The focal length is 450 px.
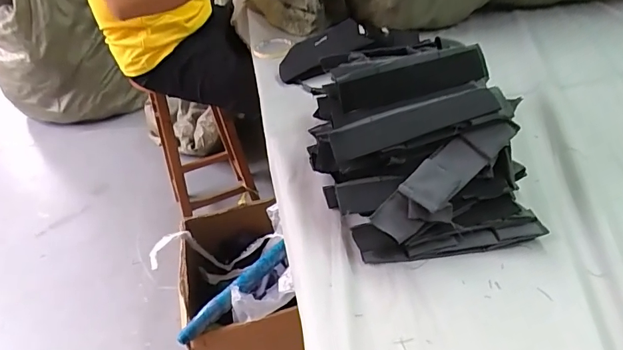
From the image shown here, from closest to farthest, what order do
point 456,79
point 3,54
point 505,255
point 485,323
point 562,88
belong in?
point 485,323, point 505,255, point 456,79, point 562,88, point 3,54

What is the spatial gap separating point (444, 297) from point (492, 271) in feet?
0.202

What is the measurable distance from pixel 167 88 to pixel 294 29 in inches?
16.07

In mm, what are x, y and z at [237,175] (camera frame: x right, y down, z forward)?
(-297, 4, 1819)

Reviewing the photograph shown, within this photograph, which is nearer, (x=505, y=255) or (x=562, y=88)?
(x=505, y=255)

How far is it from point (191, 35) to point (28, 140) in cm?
159.1

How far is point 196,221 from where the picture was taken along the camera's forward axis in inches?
51.94

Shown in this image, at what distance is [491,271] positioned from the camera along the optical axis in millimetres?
471

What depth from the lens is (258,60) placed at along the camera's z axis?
100.0 centimetres

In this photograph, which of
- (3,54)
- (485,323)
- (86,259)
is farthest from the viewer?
(3,54)

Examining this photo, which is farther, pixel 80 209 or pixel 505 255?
pixel 80 209

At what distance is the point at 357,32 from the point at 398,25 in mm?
123

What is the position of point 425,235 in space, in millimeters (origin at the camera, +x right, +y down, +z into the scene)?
(124, 65, 489)

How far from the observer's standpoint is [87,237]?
168.0 centimetres

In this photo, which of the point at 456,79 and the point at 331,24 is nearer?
the point at 456,79

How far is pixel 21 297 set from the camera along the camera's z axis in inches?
61.17

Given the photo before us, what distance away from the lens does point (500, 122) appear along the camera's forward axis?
498 mm

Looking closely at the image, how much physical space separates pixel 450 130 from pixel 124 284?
4.302 feet

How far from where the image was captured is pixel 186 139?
6.110ft

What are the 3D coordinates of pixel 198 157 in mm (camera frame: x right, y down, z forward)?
(-464, -72, 1845)

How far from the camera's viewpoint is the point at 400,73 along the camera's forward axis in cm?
55.6

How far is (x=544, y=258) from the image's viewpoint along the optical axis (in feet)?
1.554

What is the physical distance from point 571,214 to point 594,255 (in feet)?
0.215
